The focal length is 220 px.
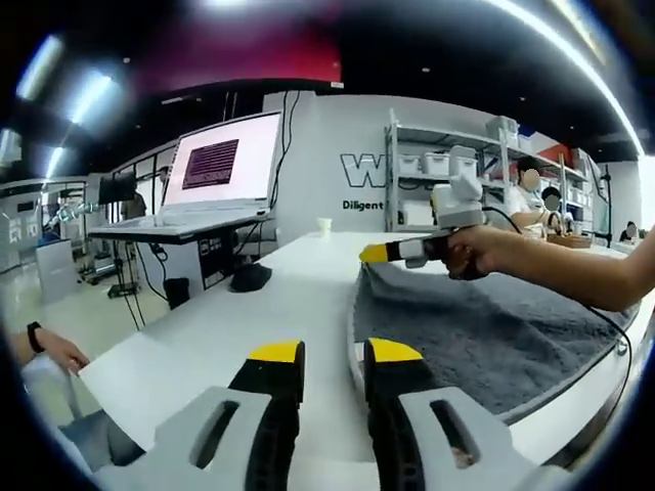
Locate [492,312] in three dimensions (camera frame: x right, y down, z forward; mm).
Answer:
(219, 91, 223)

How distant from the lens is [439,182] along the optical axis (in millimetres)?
2541

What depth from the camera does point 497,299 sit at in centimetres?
25.6

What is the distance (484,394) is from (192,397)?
22.3cm

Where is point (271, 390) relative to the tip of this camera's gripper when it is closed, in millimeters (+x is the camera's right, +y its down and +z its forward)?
(-19, 2, -60)

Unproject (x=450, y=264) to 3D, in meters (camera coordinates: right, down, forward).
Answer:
(0.162, 0.026, 0.262)

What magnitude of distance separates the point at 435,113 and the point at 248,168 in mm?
3235

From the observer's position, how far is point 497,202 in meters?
2.51

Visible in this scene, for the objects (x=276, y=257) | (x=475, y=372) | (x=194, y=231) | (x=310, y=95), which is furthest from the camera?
(x=310, y=95)

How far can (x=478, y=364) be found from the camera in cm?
13.9

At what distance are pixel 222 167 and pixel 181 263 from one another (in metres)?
1.93

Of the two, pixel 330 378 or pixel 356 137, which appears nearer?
pixel 330 378

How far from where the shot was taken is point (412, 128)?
2.04 meters

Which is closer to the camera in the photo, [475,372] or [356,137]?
[475,372]

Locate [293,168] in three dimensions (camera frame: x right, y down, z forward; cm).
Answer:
(-49.5, -100.9, 267.6)

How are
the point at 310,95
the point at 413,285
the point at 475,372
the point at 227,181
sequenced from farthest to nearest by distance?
the point at 310,95 > the point at 227,181 > the point at 413,285 > the point at 475,372

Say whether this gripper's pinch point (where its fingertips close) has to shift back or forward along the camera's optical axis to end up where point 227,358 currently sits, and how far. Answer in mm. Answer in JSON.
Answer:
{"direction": "forward", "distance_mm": 44}

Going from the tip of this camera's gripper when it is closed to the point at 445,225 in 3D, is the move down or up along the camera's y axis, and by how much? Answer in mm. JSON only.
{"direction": "up", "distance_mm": 77}

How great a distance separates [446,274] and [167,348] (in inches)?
18.49

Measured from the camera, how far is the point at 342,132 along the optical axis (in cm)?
269.5

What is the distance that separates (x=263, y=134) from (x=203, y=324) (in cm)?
40.6

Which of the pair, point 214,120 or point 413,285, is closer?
point 413,285

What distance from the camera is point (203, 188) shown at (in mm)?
437

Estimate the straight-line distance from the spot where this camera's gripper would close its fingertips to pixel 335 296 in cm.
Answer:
20.8

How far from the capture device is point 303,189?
8.964 ft

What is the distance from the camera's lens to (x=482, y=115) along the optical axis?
7.825ft

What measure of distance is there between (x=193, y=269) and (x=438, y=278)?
2.15 m
